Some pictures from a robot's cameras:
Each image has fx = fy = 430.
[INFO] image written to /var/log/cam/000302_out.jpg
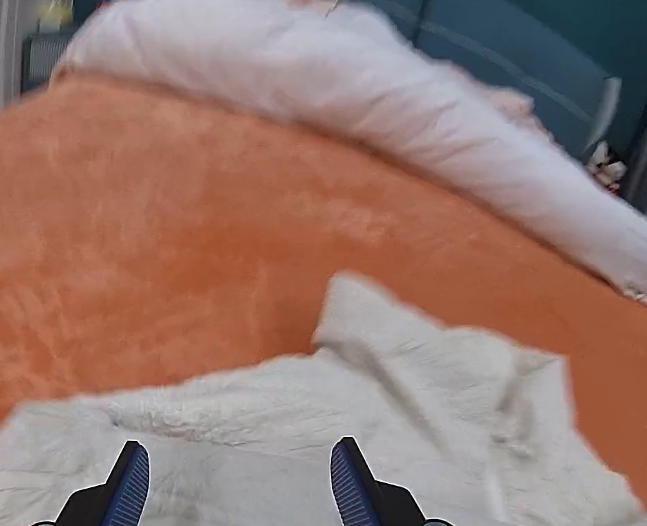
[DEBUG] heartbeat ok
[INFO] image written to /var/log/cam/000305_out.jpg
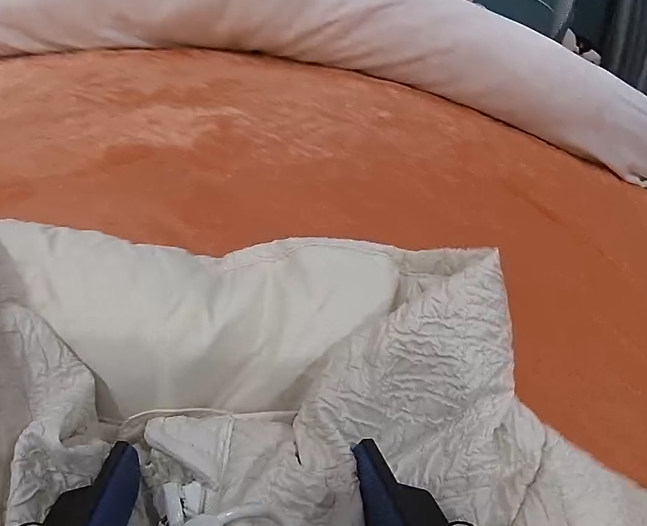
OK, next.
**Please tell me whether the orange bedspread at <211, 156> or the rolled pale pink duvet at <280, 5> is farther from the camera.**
The rolled pale pink duvet

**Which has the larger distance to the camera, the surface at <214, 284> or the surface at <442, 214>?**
The surface at <442, 214>

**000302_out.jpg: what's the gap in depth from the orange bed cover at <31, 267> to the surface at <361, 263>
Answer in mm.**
169 mm

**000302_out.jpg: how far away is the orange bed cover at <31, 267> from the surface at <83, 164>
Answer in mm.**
197 mm

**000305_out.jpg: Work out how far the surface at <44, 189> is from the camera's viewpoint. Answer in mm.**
221 mm

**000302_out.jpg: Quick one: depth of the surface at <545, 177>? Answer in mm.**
744 mm

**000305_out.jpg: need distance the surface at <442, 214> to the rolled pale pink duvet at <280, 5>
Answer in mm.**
407 mm

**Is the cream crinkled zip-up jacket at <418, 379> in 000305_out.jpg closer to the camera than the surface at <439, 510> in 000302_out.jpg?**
Yes

